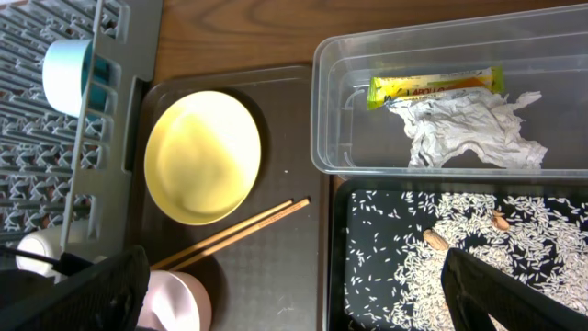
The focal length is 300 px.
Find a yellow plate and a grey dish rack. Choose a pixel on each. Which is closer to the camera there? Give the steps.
Yellow plate: pixel (203, 153), depth ~ 42.5 cm
Grey dish rack: pixel (46, 182), depth ~ 49.9 cm
Comparison: 42.5 < 49.9
Closer to the camera: yellow plate
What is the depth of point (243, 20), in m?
0.443
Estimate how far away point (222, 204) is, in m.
0.405
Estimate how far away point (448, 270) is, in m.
0.093
